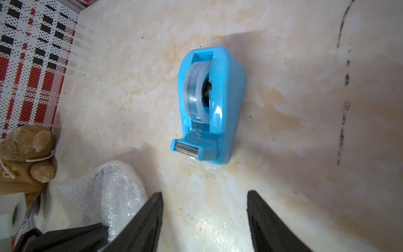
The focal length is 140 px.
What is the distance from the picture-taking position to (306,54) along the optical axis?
0.119m

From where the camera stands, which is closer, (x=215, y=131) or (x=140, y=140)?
(x=215, y=131)

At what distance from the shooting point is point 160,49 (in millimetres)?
232

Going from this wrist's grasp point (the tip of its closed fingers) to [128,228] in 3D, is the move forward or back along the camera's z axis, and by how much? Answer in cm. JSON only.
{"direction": "back", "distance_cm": 2.3}

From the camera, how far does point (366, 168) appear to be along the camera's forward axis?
9.2 centimetres

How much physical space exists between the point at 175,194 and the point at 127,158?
0.116 metres

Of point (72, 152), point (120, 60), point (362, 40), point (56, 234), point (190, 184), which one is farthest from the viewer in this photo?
point (72, 152)

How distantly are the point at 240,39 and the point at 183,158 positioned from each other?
0.144 m

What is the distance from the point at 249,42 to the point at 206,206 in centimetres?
16.7

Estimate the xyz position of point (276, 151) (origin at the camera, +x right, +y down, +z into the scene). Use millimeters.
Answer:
(65, 21, 122)

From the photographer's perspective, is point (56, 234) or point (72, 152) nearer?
point (56, 234)

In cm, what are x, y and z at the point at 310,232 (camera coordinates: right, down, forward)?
(8.0, 7.4, 10.3)

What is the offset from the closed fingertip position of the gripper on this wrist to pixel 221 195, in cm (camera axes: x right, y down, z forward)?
(2.0, 1.6, 4.7)

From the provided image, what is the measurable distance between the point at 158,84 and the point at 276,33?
16.4 cm

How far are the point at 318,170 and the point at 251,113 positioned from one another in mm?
66

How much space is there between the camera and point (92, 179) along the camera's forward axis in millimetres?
237

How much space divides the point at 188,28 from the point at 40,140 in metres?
0.555

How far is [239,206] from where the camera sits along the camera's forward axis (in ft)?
0.433

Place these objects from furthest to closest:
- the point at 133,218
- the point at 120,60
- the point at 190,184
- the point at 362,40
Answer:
the point at 120,60
the point at 190,184
the point at 362,40
the point at 133,218

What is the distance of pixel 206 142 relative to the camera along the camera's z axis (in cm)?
12.3

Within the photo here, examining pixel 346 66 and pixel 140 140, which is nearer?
pixel 346 66

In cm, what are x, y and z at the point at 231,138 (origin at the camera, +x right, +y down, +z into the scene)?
(2.8, 1.2, 13.5)

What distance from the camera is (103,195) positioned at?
223 millimetres

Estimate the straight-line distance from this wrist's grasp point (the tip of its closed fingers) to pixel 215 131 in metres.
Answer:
0.053

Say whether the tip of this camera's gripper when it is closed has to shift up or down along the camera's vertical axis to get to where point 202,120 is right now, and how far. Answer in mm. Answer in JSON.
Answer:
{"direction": "up", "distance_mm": 54}

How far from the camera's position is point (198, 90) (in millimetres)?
115

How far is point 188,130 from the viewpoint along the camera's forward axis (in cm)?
13.9
